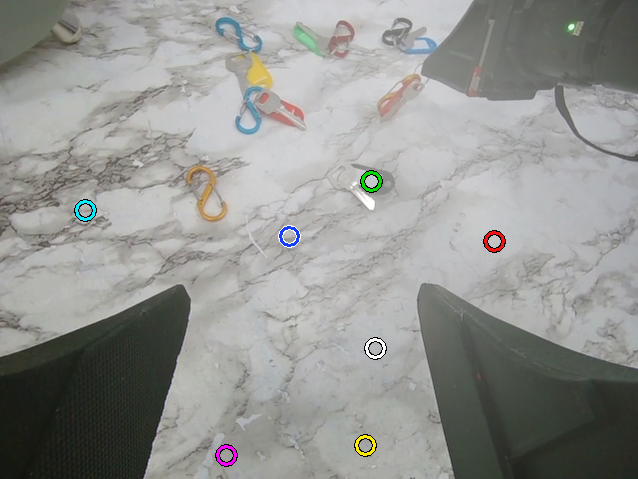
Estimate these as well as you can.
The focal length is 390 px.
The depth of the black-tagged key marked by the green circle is 35.2 centimeters.
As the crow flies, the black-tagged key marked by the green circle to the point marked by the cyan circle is 23.7 centimeters.
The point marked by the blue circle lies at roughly 33.2 centimeters from the camera.
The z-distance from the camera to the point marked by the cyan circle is 30.4 centimeters.
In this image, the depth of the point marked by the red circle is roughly 37.3 centimeters.
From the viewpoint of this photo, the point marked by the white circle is 31.4 centimeters away.
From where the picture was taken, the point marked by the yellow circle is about 28.8 centimeters away.
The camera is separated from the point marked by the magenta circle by 26.8 centimeters.
